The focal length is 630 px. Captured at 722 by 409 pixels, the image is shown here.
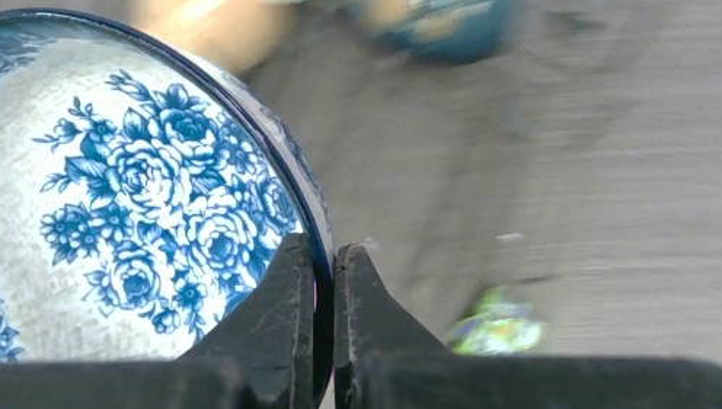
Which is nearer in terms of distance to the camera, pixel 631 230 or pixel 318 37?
pixel 631 230

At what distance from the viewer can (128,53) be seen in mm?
154

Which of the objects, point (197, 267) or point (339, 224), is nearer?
point (197, 267)

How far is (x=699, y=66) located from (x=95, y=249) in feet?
1.668

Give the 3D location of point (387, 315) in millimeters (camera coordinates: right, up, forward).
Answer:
(4, -17, 98)

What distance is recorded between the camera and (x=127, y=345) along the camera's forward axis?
7.05 inches

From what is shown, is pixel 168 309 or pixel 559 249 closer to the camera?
pixel 168 309

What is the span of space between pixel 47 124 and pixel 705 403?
0.551ft

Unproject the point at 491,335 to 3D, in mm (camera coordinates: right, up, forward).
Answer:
(97, -98, 479)

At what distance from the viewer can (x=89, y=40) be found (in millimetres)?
148

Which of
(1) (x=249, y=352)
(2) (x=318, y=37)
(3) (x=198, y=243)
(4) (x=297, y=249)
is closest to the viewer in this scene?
(1) (x=249, y=352)

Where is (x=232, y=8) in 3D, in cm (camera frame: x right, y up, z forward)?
(-9.1, 13.9, 43.6)

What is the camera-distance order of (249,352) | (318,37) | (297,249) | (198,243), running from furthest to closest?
(318,37) > (198,243) > (297,249) > (249,352)

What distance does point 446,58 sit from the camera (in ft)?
1.395

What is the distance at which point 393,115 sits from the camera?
531 mm

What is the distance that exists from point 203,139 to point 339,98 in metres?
0.383

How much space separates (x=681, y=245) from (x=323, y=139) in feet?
0.973

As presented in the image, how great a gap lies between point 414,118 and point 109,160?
0.382m

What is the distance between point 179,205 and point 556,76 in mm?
428

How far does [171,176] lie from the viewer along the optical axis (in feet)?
0.553

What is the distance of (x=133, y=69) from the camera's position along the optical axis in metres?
0.156

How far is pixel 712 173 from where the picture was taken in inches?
19.89

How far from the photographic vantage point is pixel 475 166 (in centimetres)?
51.9
